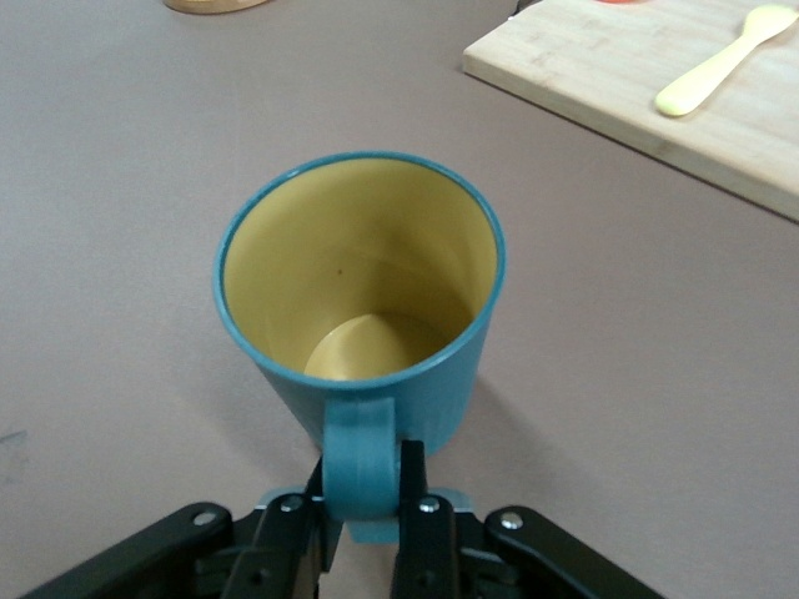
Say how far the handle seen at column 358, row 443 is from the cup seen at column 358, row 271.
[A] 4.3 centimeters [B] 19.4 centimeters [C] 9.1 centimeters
[C]

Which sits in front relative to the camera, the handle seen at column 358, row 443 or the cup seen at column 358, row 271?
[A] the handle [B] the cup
[A]

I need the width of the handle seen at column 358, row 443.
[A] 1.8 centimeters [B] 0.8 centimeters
[A]

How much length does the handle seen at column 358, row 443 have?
2.9 centimeters

